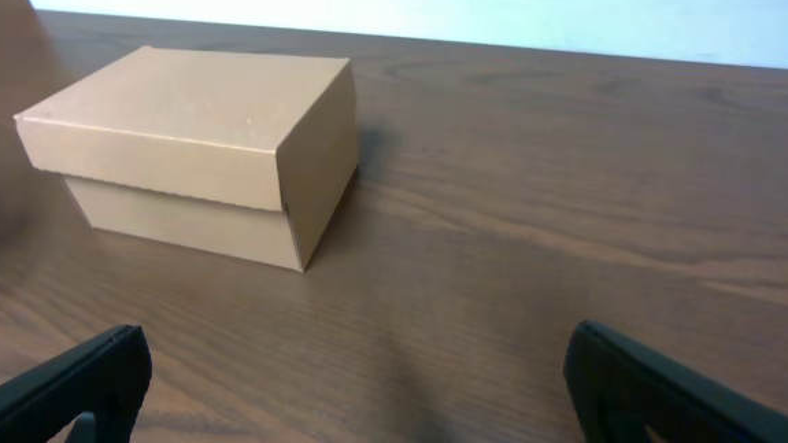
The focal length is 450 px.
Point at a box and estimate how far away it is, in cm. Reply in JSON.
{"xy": [199, 146], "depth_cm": 25.3}
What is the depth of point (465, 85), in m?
0.500
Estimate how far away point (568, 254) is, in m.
0.305
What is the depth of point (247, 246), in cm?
31.0
